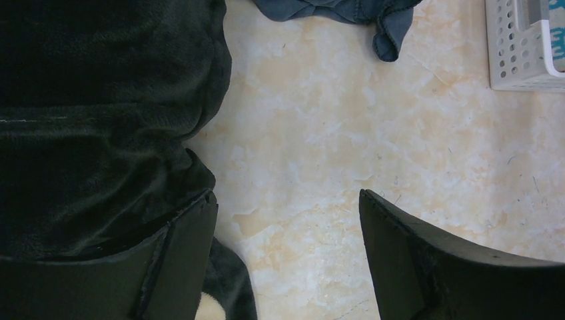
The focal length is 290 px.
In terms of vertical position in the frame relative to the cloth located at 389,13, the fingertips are further down.
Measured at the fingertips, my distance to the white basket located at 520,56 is 38.0 cm.
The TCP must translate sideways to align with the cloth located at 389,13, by 11.5 cm to the right.
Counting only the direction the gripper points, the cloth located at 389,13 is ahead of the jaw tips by 25.4 cm.
